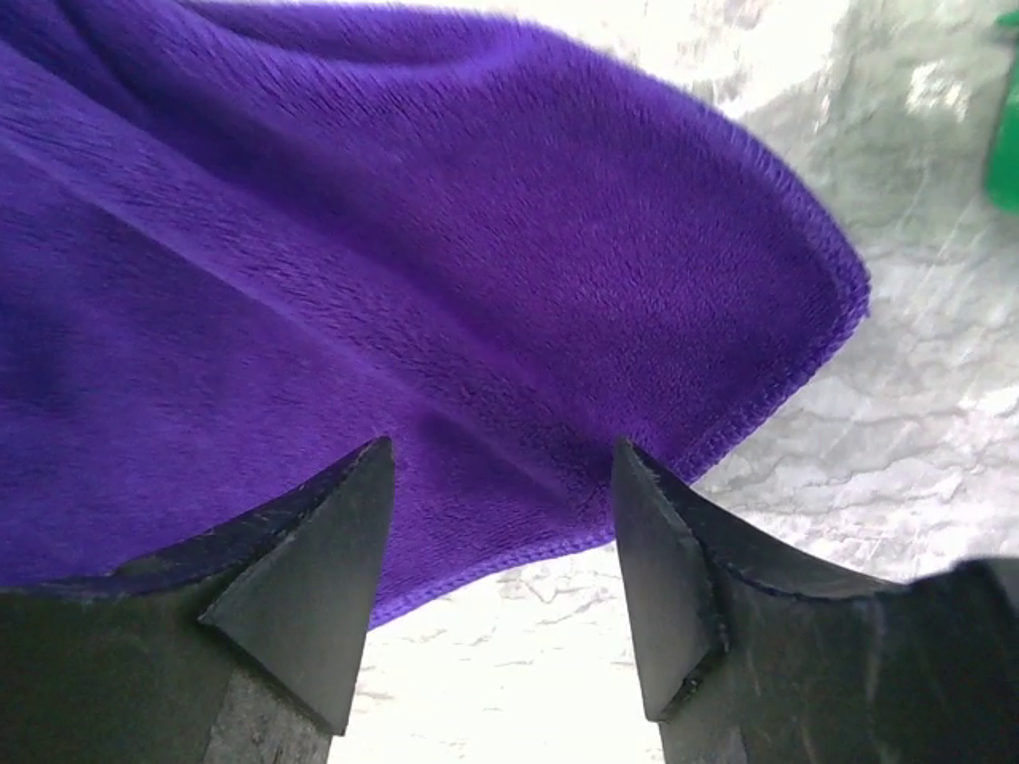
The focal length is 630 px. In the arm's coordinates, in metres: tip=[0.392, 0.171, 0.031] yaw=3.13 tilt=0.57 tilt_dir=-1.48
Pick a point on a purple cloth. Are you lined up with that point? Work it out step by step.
Purple cloth: at (303, 231)
Spot straight below the gripper: (503, 440)
Offset right in the picture ≈ -0.046 m
Offset up in the picture ≈ 0.051 m
Picture right, in the arm's axes = (cos(yaw), sin(yaw)) = (cos(3.13), sin(3.13)) = (-1.000, 0.012)
Picture up, in the arm's axes = (-sin(yaw), cos(yaw)) = (-0.012, -1.000)
Move = offset right × picture right + offset up × picture up = -0.046 × (-1.000, 0.012) + 0.051 × (-0.012, -1.000) = (0.045, -0.052) m
New position = tip + move = (0.392, 0.171) + (0.045, -0.052) = (0.437, 0.119) m
Distance to move = √(0.045² + (-0.052)²) = 0.069 m
Lined up (within 0.02 m)? 0.069 ≥ 0.02, so no
